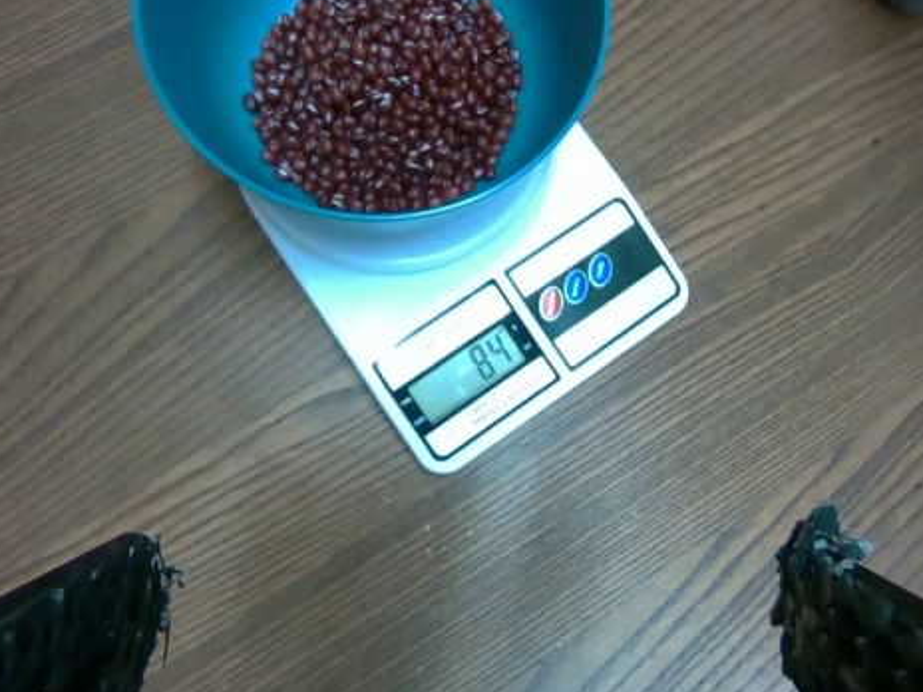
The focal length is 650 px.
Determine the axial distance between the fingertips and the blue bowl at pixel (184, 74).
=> 18.3 centimetres.
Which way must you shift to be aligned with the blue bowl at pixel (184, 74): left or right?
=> Left.
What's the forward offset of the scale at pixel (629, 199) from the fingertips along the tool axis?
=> 23.5 centimetres.
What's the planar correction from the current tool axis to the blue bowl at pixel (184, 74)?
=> Left: 10.8 centimetres and up: 5.7 centimetres.
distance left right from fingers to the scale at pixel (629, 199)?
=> Right: 7.1 centimetres.
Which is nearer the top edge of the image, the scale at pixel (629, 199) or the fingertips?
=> The scale at pixel (629, 199).
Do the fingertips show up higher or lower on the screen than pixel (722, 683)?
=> Higher.
